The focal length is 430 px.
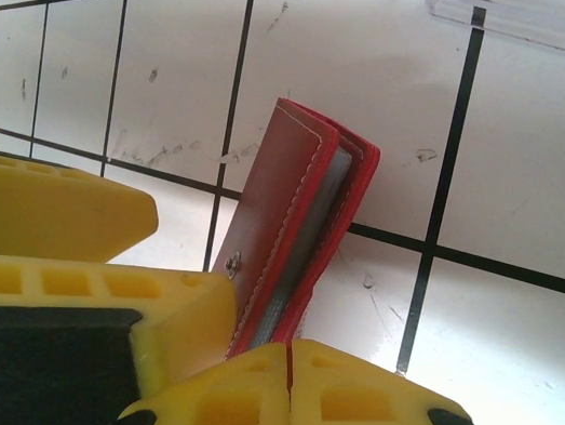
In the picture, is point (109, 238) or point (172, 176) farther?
point (172, 176)

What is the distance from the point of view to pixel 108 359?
0.215 ft

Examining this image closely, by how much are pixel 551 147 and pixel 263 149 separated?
3.93 inches

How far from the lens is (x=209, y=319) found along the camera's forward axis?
9.0 centimetres

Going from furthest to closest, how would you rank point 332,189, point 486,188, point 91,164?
point 91,164, point 486,188, point 332,189

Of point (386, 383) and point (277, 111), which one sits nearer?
point (386, 383)

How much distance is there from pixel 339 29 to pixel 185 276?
11.6cm

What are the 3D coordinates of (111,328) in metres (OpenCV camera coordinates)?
(-0.026, 0.018, 0.065)

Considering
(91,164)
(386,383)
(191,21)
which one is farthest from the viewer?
(91,164)

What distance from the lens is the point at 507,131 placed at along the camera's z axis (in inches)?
5.03

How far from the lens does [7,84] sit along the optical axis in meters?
0.344

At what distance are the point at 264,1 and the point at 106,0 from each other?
129mm

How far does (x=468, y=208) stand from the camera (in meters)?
0.134

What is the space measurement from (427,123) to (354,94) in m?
0.030

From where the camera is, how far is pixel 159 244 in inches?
8.88

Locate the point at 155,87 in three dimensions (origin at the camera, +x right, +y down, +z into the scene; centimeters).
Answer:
(-6.9, -6.8, 22.8)

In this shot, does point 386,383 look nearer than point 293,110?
Yes

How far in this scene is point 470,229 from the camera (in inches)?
5.27

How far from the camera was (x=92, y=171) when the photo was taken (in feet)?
0.868

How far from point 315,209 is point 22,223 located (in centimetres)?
9.7

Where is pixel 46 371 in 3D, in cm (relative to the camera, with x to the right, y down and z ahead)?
(-3.4, 2.3, 6.1)

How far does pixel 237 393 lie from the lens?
70 mm

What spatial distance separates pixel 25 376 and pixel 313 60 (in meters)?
0.146
